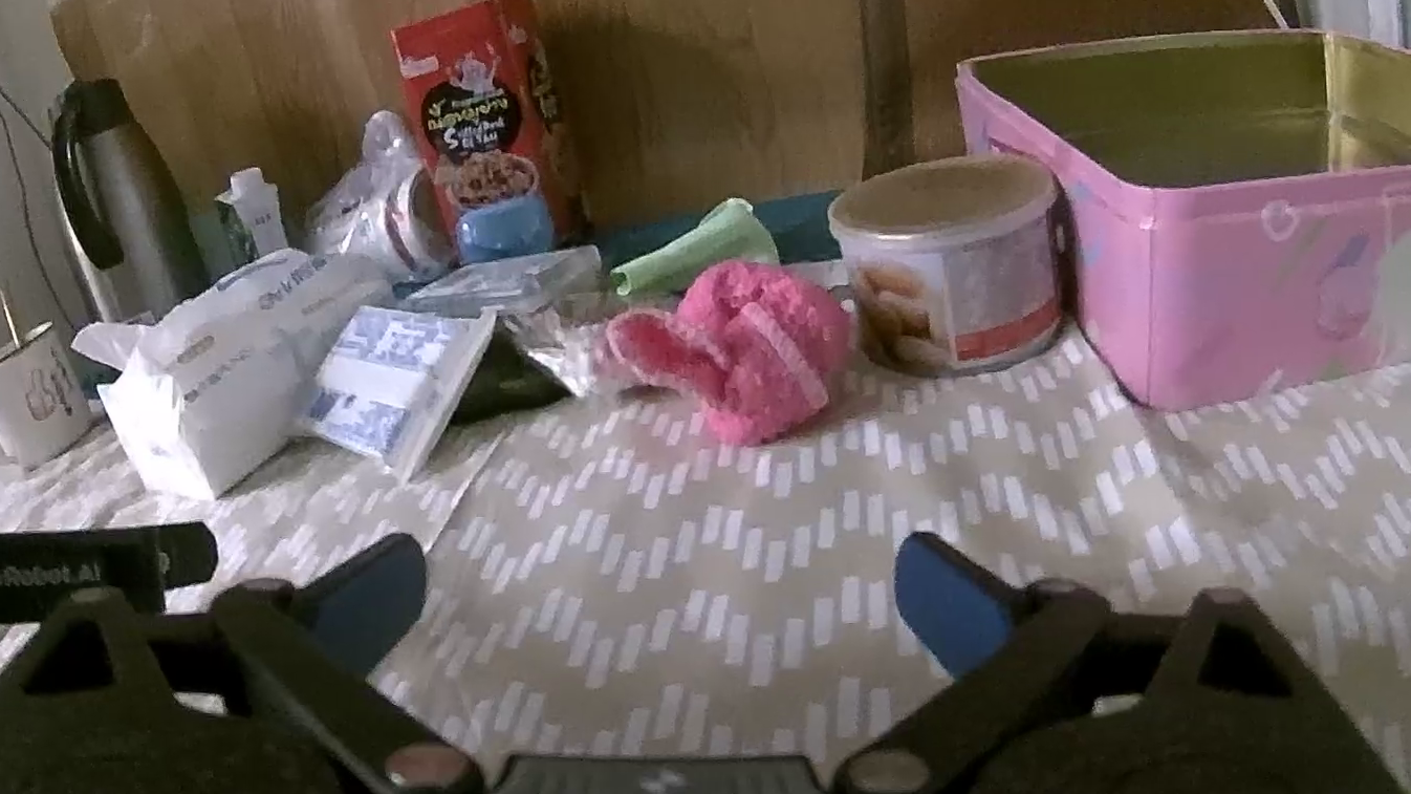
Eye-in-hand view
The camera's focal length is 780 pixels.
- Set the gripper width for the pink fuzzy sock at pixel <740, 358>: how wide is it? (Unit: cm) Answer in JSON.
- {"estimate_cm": 5.9}
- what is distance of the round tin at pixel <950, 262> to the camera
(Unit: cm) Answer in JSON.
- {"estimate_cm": 25.4}
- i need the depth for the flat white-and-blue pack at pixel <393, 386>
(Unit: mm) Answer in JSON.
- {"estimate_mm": 307}
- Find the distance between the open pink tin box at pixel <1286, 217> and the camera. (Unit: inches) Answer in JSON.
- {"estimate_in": 7.4}
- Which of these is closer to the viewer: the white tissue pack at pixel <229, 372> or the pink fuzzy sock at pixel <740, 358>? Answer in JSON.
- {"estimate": "pink fuzzy sock"}
